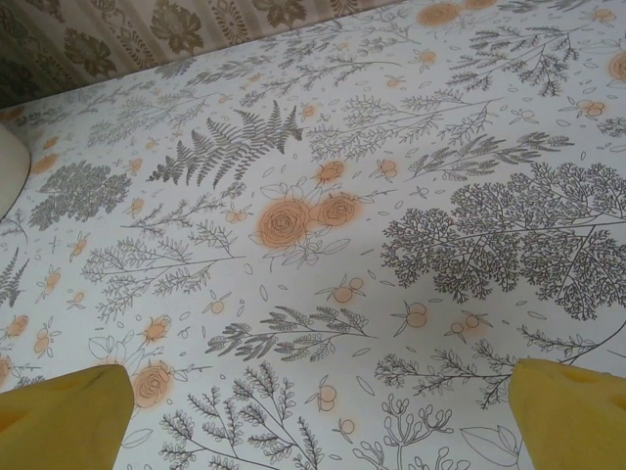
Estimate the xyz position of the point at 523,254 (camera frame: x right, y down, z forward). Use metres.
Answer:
(0.123, 0.011, 0.224)

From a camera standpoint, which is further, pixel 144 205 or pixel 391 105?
pixel 144 205

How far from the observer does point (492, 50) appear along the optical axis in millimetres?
324

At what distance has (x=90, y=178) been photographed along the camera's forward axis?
1.297 ft

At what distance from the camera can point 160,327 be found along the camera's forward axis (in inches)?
10.65

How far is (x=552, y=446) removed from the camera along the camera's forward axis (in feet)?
0.259

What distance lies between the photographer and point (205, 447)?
21.7cm

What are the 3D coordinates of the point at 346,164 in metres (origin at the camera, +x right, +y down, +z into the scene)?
(0.024, -0.055, 0.302)

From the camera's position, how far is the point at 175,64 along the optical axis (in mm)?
475

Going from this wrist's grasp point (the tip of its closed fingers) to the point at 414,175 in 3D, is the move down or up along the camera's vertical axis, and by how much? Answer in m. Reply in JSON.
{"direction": "up", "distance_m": 0.078}

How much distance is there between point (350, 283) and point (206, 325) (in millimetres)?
103

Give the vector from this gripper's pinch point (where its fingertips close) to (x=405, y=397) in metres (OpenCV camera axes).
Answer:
(0.046, 0.051, 0.109)

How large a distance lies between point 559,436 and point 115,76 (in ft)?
2.095

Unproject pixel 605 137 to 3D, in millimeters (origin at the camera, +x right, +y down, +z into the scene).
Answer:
(192, -64, 249)

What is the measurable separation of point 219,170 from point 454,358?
24.5 centimetres

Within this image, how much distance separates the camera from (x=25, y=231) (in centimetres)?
37.9

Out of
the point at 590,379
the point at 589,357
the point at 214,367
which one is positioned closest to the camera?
the point at 590,379

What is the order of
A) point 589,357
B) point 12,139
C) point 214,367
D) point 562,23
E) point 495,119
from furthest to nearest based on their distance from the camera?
point 12,139 > point 562,23 > point 495,119 > point 214,367 > point 589,357

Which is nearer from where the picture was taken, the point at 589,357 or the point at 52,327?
the point at 589,357

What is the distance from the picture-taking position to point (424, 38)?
360 millimetres

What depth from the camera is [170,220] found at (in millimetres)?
326

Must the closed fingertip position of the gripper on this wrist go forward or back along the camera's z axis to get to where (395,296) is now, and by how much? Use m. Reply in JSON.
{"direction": "forward", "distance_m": 0.140}

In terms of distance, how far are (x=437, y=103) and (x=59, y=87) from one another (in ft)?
1.842

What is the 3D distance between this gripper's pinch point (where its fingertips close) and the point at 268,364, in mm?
149

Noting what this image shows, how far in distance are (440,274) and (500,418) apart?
82 mm

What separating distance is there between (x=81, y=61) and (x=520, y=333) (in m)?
0.621
